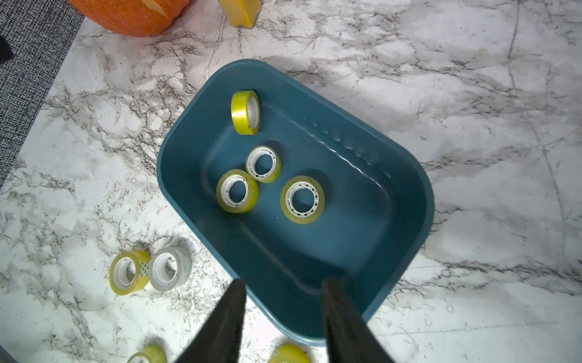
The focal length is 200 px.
What's the actual width across the storage box?
A: 30.4 centimetres
B: 16.5 centimetres

B

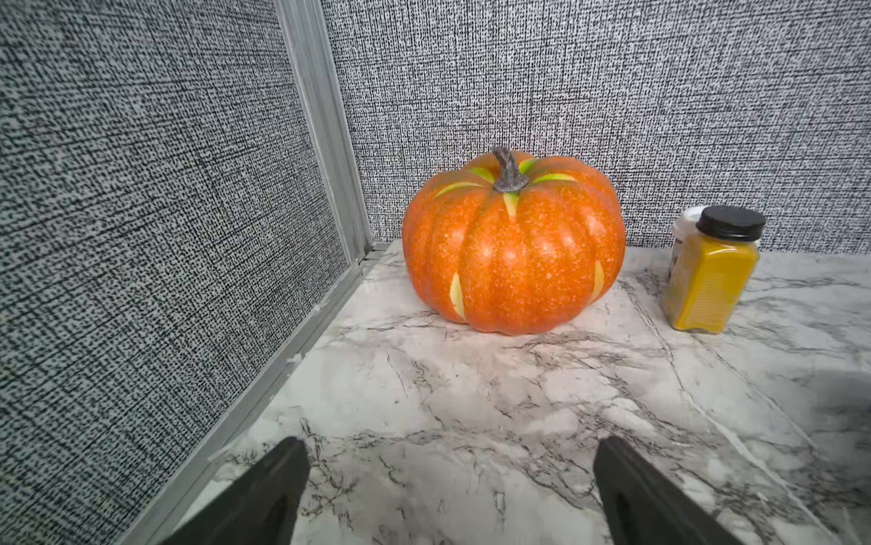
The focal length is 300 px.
What's the actual width across the orange pumpkin?
A: 18.8 centimetres
B: 37.8 centimetres

A

